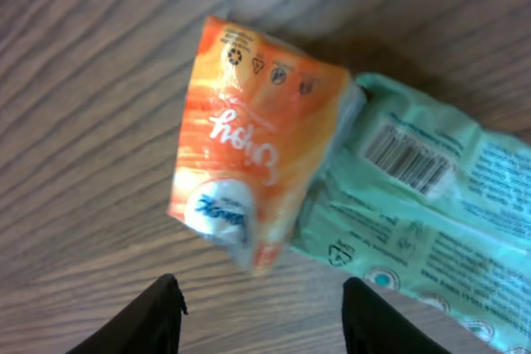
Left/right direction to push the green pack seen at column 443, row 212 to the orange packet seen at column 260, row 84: left.
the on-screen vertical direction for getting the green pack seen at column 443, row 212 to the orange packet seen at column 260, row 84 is up
